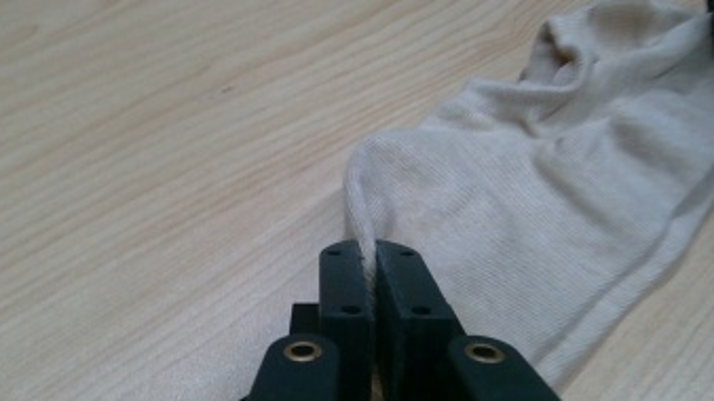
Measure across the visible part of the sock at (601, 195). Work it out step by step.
Actual size ≈ 9.4 cm
Endpoints: (477, 81), (673, 261)
Size in pixels = √((673 − 477)² + (261 − 81)²) = 266 px
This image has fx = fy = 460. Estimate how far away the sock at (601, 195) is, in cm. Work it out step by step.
Distance = focal length × actual size ÷ size in pixels = 460 × 9.4 ÷ 266 = 16.3 cm
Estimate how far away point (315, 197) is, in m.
0.17
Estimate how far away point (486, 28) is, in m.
0.23
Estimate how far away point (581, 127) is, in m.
0.17
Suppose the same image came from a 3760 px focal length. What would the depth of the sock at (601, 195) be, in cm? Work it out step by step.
Distance = focal length × actual size ÷ size in pixels = 3760 × 9.4 ÷ 266 = 132.9 cm
